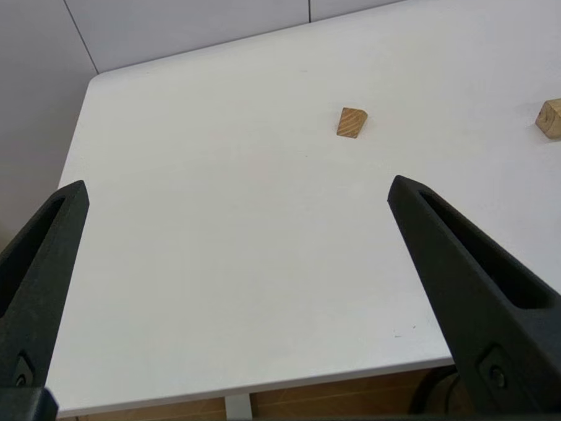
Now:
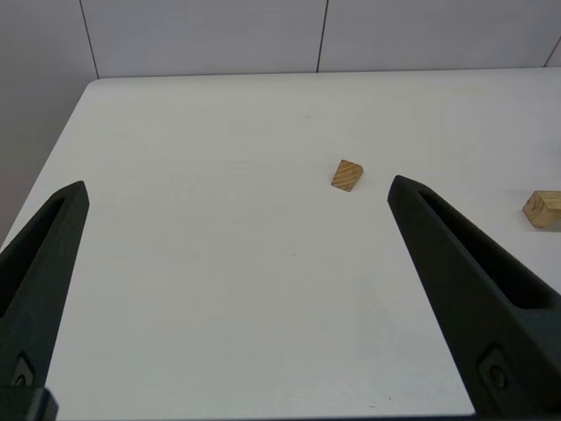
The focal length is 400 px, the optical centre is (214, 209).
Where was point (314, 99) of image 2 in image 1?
[310, 50]
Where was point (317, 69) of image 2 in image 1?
[310, 18]
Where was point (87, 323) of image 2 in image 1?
[127, 304]
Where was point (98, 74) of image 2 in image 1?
[97, 69]
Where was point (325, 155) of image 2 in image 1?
[327, 106]
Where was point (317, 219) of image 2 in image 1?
[326, 171]
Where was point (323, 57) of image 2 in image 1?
[313, 5]
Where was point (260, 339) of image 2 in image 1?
[285, 293]
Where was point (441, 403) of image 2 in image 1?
hidden
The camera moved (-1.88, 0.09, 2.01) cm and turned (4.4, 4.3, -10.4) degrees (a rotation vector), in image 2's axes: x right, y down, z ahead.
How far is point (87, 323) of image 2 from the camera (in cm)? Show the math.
Match in image 1: (127, 304)
Lens distortion: small
With the camera's turn undone = (127, 304) rotated by (-4.4, -4.3, 10.4) degrees = (74, 318)
Disparity in x = 74 - 87 = -13 px
Pixels from centre = 74 - 214 = -140 px
Depth = (focal length * move right - pixels from centre * move ahead) / disparity = (400 * (-1.88) - (-140) * 2.01) / (-13) = (-752 - (-281.4)) / (-13) = -470.6 / (-13) = 36.2 cm
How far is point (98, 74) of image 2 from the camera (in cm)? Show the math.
Match in image 1: (97, 69)
Lens distortion: small
With the camera's turn undone = (97, 69) rotated by (-4.4, -4.3, 10.4) degrees = (92, 79)
Disparity in x = 92 - 98 = -6 px, too small to triangulate
Depth by eye ≈ 72.3 cm
